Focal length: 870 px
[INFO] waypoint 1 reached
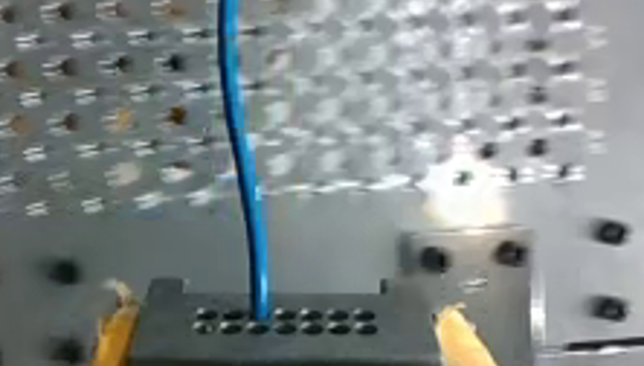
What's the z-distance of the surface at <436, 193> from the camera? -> Roughly 13.4 in from the viewpoint.
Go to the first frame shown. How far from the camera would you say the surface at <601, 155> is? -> I'd estimate 13.8 in.
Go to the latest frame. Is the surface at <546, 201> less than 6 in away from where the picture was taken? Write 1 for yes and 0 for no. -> 0
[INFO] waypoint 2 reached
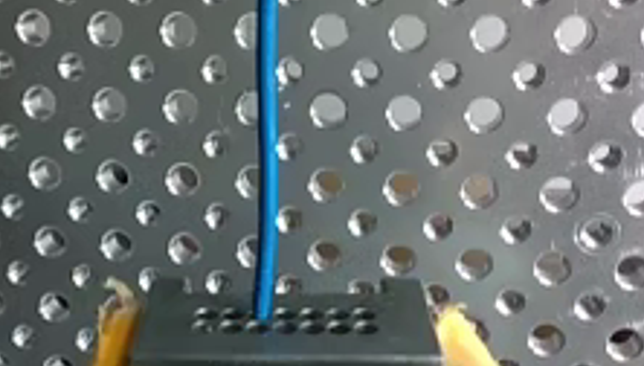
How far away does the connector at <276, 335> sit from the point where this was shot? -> I'd estimate 4.7 in.
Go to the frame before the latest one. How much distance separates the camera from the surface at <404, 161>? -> Estimated at 13.3 in.
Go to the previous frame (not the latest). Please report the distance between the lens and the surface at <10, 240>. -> I'd say 12.4 in.
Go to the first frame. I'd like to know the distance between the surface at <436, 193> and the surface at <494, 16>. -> 2.8 in or so.
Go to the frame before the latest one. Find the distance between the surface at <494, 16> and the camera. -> Maybe 13.5 in.
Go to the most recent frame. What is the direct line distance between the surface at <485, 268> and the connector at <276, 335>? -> That's roughly 5.1 in.
